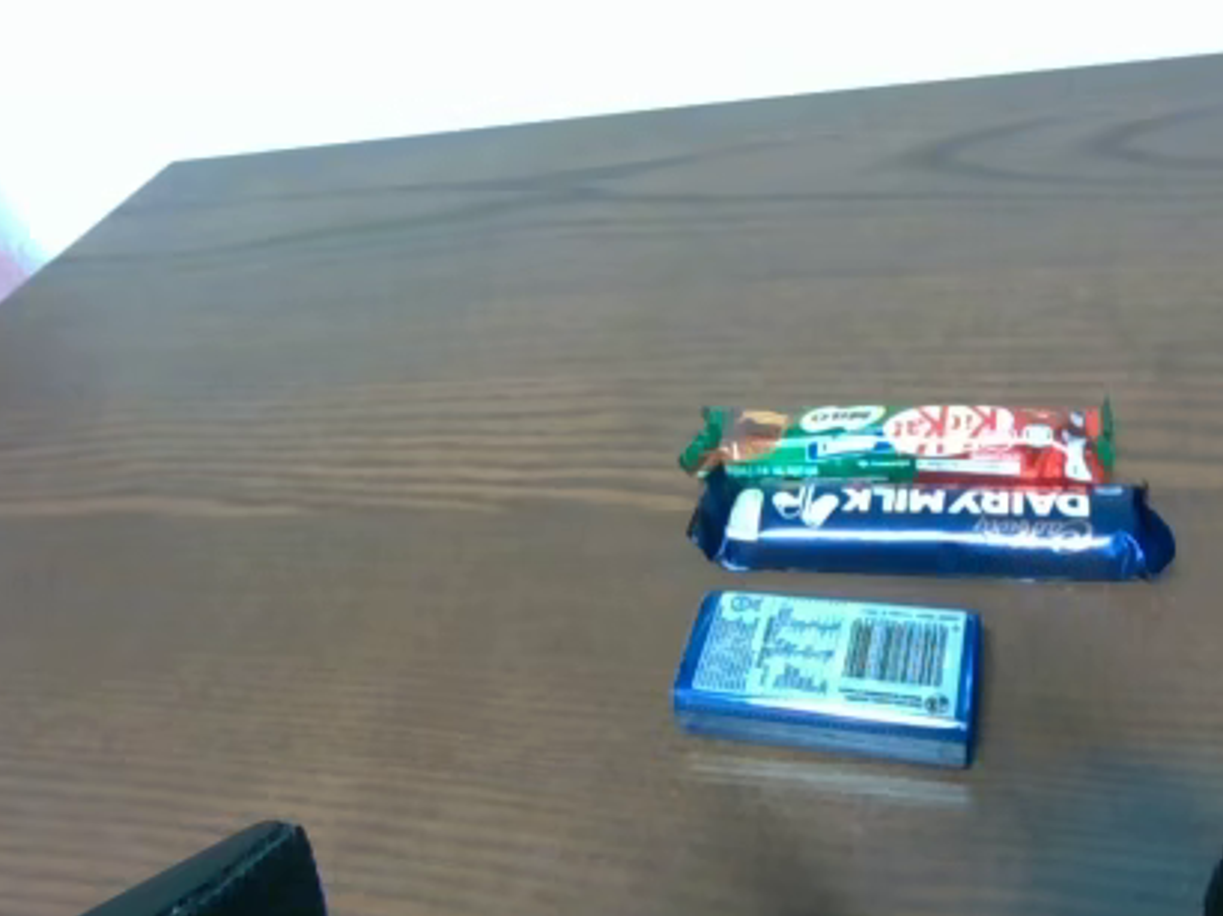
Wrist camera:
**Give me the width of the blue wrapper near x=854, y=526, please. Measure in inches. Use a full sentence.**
The blue wrapper near x=854, y=526 is roughly 1.1 inches across.

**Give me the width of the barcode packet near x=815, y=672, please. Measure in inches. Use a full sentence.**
The barcode packet near x=815, y=672 is roughly 1.5 inches across.

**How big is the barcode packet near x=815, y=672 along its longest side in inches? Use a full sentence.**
The maximum extent of the barcode packet near x=815, y=672 is roughly 3.0 inches.

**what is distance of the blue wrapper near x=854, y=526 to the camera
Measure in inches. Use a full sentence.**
Looking through the camera, the blue wrapper near x=854, y=526 is about 11.6 inches away.

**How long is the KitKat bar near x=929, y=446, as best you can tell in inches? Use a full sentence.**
The true length of the KitKat bar near x=929, y=446, not its pixel size, is 5.4 inches.

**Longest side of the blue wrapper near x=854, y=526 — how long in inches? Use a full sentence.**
Based on the photo, the length of the blue wrapper near x=854, y=526 is estimated at 5.6 inches.

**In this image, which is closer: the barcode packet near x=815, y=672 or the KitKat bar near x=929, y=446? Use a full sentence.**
Of the barcode packet near x=815, y=672 and the KitKat bar near x=929, y=446, the camera is closer to the barcode packet.

